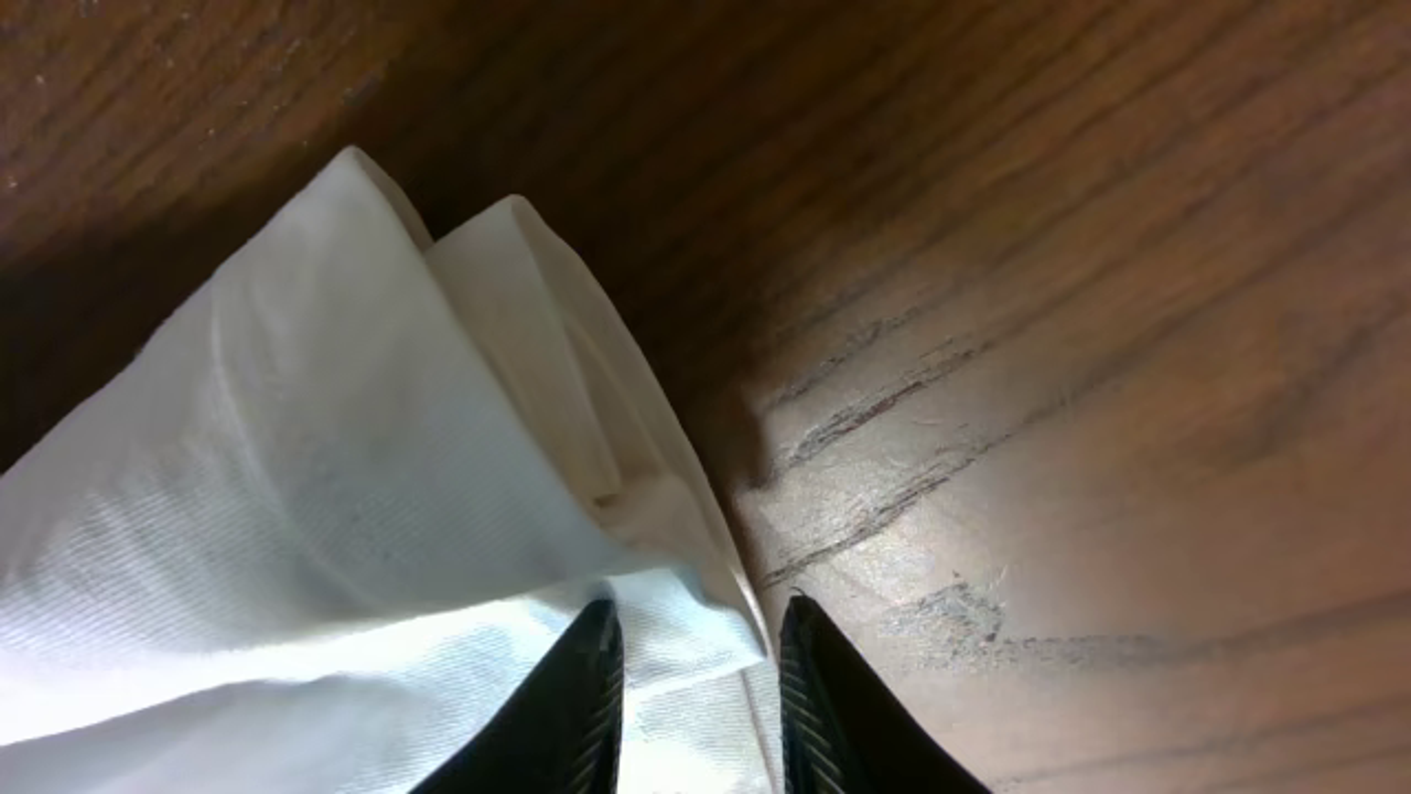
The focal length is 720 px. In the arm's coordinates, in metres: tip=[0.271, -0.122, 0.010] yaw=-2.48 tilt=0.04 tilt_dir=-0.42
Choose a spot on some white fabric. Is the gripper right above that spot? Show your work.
White fabric: pixel (320, 521)
Where the gripper would land: (701, 552)
Offset right in the picture: about -0.043 m
Offset up in the picture: about 0.023 m
Picture right, in the arm's axes = (cos(yaw), sin(yaw)) = (cos(-2.48), sin(-2.48)) = (-0.789, -0.614)
Picture up, in the arm's axes = (-sin(yaw), cos(yaw)) = (0.614, -0.789)
Move = offset right * picture right + offset up * picture up = -0.043 * (-0.789, -0.614) + 0.023 * (0.614, -0.789) = (0.048, 0.008) m
New position = tip + move = (0.271, -0.122) + (0.048, 0.008) = (0.319, -0.114) m
Distance to move = sqrt(0.048^2 + 0.008^2) = 0.049 m
Lined up (within 0.02 m)? 0.049 >= 0.02, so no
